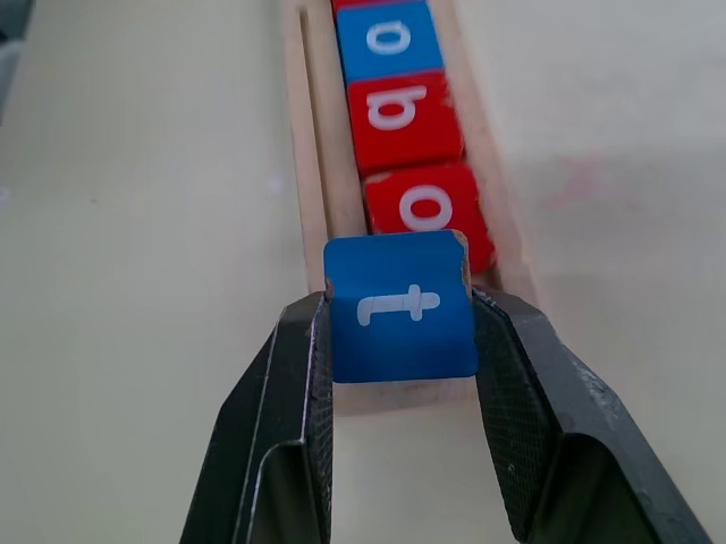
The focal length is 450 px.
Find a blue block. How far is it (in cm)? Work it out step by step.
Location: (402, 314)
Edges: (395, 235), (406, 378)
Apparent span = sqrt((406 - 395)**2 + (378 - 235)**2) = 143 px
Real span ~ 3.1 cm
Distance from the camera = focal length * real span / apparent span = 450 * 3.1 / 143 = 9.8 cm
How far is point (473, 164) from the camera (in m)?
0.13
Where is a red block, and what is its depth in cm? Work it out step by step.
Location: (404, 121)
Edges: (352, 130), (455, 113)
Apparent span = sqrt((455 - 352)**2 + (130 - 113)**2) = 104 px
Real span ~ 3.0 cm
Distance from the camera = focal length * real span / apparent span = 450 * 3.0 / 104 = 13.0 cm
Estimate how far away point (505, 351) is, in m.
0.07
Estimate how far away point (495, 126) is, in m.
0.14
